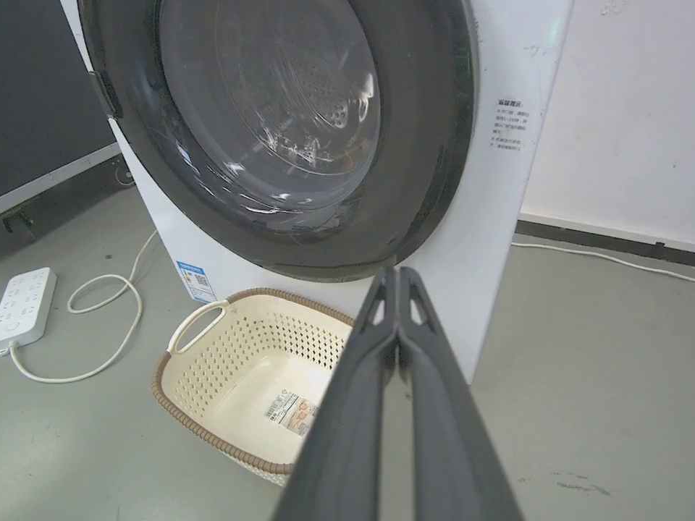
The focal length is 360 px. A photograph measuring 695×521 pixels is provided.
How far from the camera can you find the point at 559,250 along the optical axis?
883 millimetres

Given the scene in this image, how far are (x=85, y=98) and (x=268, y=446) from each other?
1130 mm

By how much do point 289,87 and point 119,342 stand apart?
2.114 ft

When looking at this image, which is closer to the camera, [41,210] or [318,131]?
[318,131]

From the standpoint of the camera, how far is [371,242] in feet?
1.386

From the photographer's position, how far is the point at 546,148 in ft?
2.614

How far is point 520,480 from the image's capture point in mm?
500

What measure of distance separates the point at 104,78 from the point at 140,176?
17.4 centimetres

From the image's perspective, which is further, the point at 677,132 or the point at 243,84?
the point at 677,132

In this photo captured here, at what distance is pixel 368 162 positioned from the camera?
41.7 centimetres

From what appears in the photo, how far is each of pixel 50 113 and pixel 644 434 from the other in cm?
155.2

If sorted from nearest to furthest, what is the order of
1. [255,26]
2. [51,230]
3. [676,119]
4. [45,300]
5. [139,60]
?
[255,26] → [139,60] → [676,119] → [45,300] → [51,230]

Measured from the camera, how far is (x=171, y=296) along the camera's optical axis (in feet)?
2.865

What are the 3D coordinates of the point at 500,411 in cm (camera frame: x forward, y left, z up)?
(58.6, -26.2, -26.0)

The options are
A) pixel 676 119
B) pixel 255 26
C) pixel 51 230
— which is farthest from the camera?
pixel 51 230

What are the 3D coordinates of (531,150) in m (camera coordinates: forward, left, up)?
(0.325, -0.177, 0.107)

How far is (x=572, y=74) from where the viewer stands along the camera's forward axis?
0.691 metres

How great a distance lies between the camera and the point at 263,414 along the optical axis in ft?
2.021

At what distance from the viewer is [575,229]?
861 millimetres

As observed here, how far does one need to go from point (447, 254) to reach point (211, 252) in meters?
0.432

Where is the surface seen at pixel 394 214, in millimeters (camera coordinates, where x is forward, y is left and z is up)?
(384, -51, 50)

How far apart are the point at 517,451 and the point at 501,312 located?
0.957 ft
